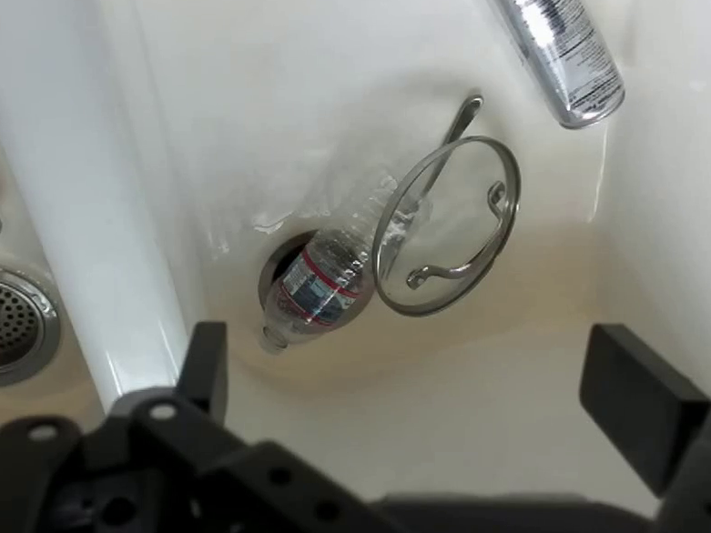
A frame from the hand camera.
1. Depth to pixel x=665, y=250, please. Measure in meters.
0.505m
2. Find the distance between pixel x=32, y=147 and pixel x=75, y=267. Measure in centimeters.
5.9cm
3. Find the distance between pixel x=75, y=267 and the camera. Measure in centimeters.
28.9cm
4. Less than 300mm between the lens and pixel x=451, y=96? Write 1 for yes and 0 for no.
0
